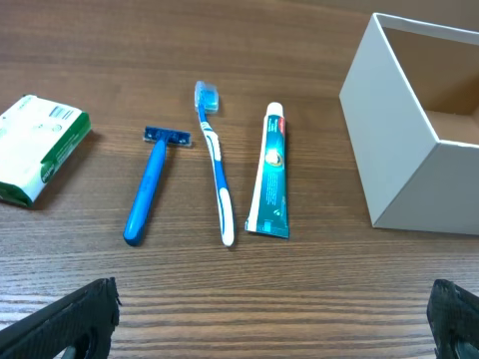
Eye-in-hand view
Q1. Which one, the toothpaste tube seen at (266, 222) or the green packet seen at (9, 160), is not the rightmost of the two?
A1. the green packet

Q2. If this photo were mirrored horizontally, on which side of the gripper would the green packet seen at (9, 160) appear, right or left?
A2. right

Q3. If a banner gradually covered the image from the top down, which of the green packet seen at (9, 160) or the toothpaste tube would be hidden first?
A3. the green packet

